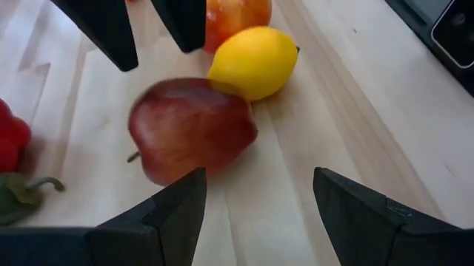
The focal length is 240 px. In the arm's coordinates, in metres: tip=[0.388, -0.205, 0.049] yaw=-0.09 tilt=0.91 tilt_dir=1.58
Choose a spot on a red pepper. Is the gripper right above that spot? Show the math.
Red pepper: at (15, 131)
Spot straight below the gripper: (266, 209)
Error right in the picture ≈ -0.194 m
Error up in the picture ≈ 0.061 m
Picture right, in the arm's axes = (cos(yaw), sin(yaw)) = (cos(-0.09), sin(-0.09)) = (0.996, -0.090)
Picture up, in the arm's axes = (-sin(yaw), cos(yaw)) = (0.090, 0.996)
Move = error right × picture right + error up × picture up = -0.194 × (0.996, -0.090) + 0.061 × (0.090, 0.996) = (-0.188, 0.078) m
Target = tip + move = (0.388, -0.205) + (-0.188, 0.078) = (0.200, -0.127) m
Distance to move = √((-0.188)² + 0.078²) = 0.204 m
Lined up (within 0.02 m)? 0.204 ≥ 0.02, so no
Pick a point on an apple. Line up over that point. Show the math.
Apple: at (193, 128)
Spot straight below the gripper: (266, 209)
Error right in the picture ≈ -0.036 m
Error up in the picture ≈ 0.030 m
Picture right, in the arm's axes = (cos(yaw), sin(yaw)) = (cos(-0.09), sin(-0.09)) = (0.996, -0.090)
Picture up, in the arm's axes = (-sin(yaw), cos(yaw)) = (0.090, 0.996)
Move = error right × picture right + error up × picture up = -0.036 × (0.996, -0.090) + 0.030 × (0.090, 0.996) = (-0.033, 0.033) m
Target = tip + move = (0.388, -0.205) + (-0.033, 0.033) = (0.355, -0.172) m
Distance to move = √((-0.033)² + 0.033²) = 0.047 m
Lined up already (within 0.02 m)? 0.047 ≥ 0.02, so no
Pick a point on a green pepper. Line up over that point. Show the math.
Green pepper: at (20, 193)
Spot straight below the gripper: (266, 209)
Error right in the picture ≈ -0.174 m
Error up in the picture ≈ 0.012 m
Picture right, in the arm's axes = (cos(yaw), sin(yaw)) = (cos(-0.09), sin(-0.09)) = (0.996, -0.090)
Picture up, in the arm's axes = (-sin(yaw), cos(yaw)) = (0.090, 0.996)
Move = error right × picture right + error up × picture up = -0.174 × (0.996, -0.090) + 0.012 × (0.090, 0.996) = (-0.172, 0.028) m
Target = tip + move = (0.388, -0.205) + (-0.172, 0.028) = (0.216, -0.177) m
Distance to move = √((-0.172)² + 0.028²) = 0.174 m
Lined up already (within 0.02 m)? 0.174 ≥ 0.02, so no
